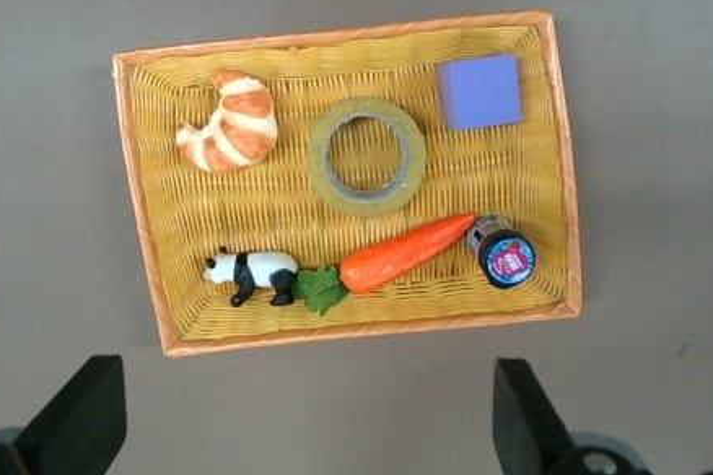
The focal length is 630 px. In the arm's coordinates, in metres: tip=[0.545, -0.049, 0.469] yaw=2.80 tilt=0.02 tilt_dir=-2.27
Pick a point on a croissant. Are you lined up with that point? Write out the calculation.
Croissant: pixel (240, 134)
Where the gripper would land: (335, 192)
Gap right in the picture ≈ -0.086 m
Gap up in the picture ≈ 0.056 m
Picture right, in the arm's axes = (cos(yaw), sin(yaw)) = (cos(2.80), sin(2.80)) = (-0.942, 0.335)
Picture up, in the arm's axes = (-sin(yaw), cos(yaw)) = (-0.335, -0.942)
Move = gap right × picture right + gap up × picture up = -0.086 × (-0.942, 0.335) + 0.056 × (-0.335, -0.942) = (0.062, -0.082) m
Target = tip + move = (0.545, -0.049) + (0.062, -0.082) = (0.607, -0.131) m
Distance to move = √(0.062² + (-0.082)²) = 0.103 m
Lined up (within 0.02 m)? 0.103 ≥ 0.02, so no
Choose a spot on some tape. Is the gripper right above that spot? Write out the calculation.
Tape: pixel (388, 199)
Where the gripper would land: (335, 192)
Gap right in the picture ≈ 0.048 m
Gap up in the picture ≈ -0.007 m
Picture right, in the arm's axes = (cos(yaw), sin(yaw)) = (cos(2.80), sin(2.80)) = (-0.942, 0.335)
Picture up, in the arm's axes = (-sin(yaw), cos(yaw)) = (-0.335, -0.942)
Move = gap right × picture right + gap up × picture up = 0.048 × (-0.942, 0.335) + (-0.007) × (-0.335, -0.942) = (-0.043, 0.023) m
Target = tip + move = (0.545, -0.049) + (-0.043, 0.023) = (0.502, -0.026) m
Distance to move = √((-0.043)² + 0.023²) = 0.049 m
Lined up (within 0.02 m)? 0.049 ≥ 0.02, so no
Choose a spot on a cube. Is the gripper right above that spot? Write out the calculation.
Cube: pixel (479, 90)
Where the gripper would land: (335, 192)
Gap right in the picture ≈ 0.130 m
Gap up in the picture ≈ 0.091 m
Picture right, in the arm's axes = (cos(yaw), sin(yaw)) = (cos(2.80), sin(2.80)) = (-0.942, 0.335)
Picture up, in the arm's axes = (-sin(yaw), cos(yaw)) = (-0.335, -0.942)
Move = gap right × picture right + gap up × picture up = 0.130 × (-0.942, 0.335) + 0.091 × (-0.335, -0.942) = (-0.153, -0.042) m
Target = tip + move = (0.545, -0.049) + (-0.153, -0.042) = (0.392, -0.091) m
Distance to move = √((-0.153)² + (-0.042)²) = 0.159 m
Lined up (within 0.02 m)? 0.159 ≥ 0.02, so no
